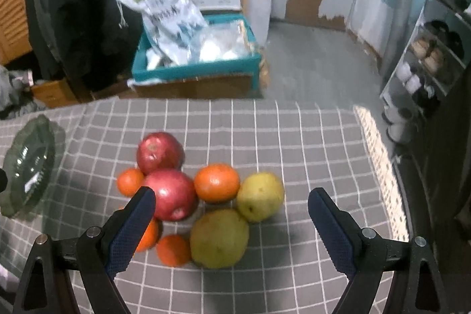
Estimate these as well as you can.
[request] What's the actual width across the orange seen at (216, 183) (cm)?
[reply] About 5.9 cm.
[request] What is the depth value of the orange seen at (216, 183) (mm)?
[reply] Depth: 255 mm.
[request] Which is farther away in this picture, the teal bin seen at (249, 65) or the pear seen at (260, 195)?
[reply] The teal bin is further.
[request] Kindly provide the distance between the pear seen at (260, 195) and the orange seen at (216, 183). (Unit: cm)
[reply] It comes to 5.8 cm.
